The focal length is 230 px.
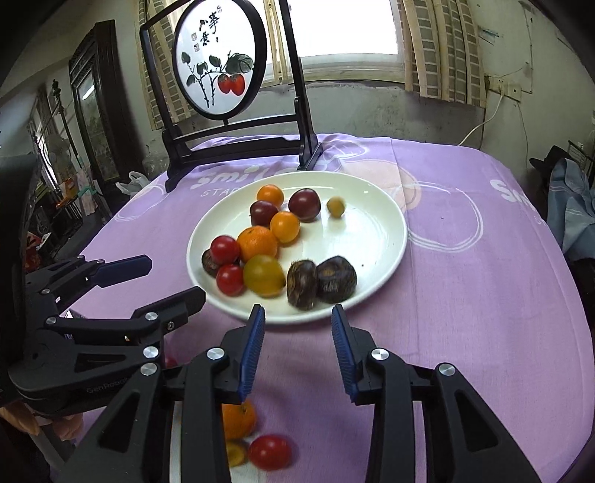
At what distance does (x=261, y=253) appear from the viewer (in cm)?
22.7

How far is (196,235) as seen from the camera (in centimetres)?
26.7

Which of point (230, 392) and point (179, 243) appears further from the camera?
point (179, 243)

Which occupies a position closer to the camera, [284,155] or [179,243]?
[179,243]

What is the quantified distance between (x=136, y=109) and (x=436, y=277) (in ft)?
5.798

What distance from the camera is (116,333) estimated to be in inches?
3.10

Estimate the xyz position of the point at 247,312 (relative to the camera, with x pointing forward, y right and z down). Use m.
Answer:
(0.177, -0.041, 0.048)

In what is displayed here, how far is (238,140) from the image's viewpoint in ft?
1.835

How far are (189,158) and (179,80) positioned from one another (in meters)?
0.211

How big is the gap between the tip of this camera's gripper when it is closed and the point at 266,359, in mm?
82

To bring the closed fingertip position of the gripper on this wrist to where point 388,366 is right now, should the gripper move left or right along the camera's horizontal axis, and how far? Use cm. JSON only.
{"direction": "right", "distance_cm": 3.1}

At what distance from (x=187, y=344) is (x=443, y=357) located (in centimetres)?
23.9

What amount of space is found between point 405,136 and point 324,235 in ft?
2.890

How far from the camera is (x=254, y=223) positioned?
10.90 inches

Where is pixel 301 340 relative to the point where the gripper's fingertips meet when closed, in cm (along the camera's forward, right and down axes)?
(6.0, 0.2, 3.9)

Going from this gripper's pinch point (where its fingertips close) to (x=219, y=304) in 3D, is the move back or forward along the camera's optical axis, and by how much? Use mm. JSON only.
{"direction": "forward", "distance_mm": 56}

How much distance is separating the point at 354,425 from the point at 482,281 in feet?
0.624

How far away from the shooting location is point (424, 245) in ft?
0.773

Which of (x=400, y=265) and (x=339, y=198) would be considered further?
(x=339, y=198)

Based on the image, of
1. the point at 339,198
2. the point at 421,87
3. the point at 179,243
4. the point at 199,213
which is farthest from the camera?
the point at 421,87

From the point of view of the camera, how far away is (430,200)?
0.285 metres

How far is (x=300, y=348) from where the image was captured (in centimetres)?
18.4

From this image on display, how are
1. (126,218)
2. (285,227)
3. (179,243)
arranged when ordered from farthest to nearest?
(126,218), (179,243), (285,227)

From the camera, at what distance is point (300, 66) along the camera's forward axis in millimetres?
293

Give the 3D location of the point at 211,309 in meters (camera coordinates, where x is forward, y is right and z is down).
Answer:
(0.225, -0.093, 0.059)

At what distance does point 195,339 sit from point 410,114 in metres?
1.054

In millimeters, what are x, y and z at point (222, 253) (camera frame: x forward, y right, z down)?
(212, -73, 0)
